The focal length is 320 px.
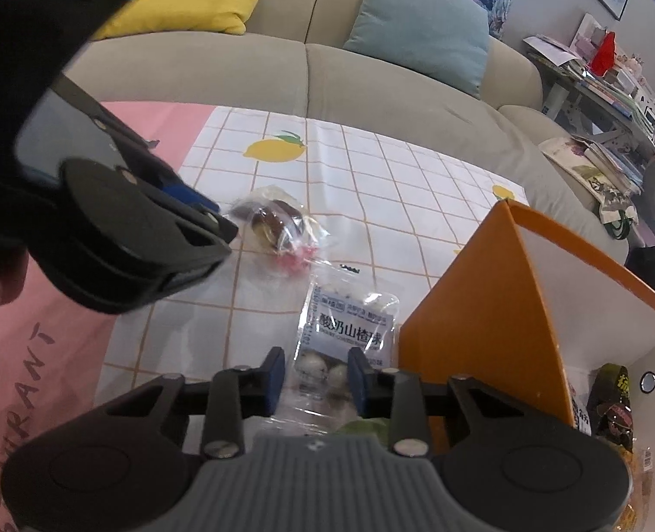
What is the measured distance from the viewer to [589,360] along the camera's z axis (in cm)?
21.8

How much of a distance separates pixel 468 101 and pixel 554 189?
1.087 ft

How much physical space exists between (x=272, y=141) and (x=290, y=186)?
8.5cm

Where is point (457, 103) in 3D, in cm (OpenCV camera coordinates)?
(31.5, -39.5, 66.7)

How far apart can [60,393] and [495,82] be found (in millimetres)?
1385

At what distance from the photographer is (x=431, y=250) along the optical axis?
0.911 feet

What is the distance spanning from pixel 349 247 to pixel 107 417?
0.694ft

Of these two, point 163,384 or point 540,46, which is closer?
point 163,384

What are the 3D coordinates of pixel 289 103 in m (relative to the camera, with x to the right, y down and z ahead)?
(-0.057, -0.251, 0.454)

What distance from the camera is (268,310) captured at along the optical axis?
0.638ft

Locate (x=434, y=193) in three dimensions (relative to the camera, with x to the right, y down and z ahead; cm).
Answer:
(12.3, -8.4, 35.3)

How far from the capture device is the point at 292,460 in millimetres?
51

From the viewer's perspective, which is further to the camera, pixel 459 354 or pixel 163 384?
pixel 459 354

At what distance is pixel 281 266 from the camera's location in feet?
0.705

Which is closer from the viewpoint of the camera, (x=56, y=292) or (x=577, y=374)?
(x=56, y=292)

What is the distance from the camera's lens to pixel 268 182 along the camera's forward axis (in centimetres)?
28.1

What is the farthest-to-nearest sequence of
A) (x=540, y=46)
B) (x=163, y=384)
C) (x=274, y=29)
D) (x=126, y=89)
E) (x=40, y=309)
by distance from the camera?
(x=540, y=46) → (x=274, y=29) → (x=126, y=89) → (x=40, y=309) → (x=163, y=384)

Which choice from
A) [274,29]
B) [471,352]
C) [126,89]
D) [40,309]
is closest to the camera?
[471,352]

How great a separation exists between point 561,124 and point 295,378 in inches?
62.67

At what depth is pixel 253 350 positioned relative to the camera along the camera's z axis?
175mm

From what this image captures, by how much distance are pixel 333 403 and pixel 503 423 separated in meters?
0.118

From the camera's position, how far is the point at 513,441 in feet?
0.170

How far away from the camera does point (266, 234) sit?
20.8cm
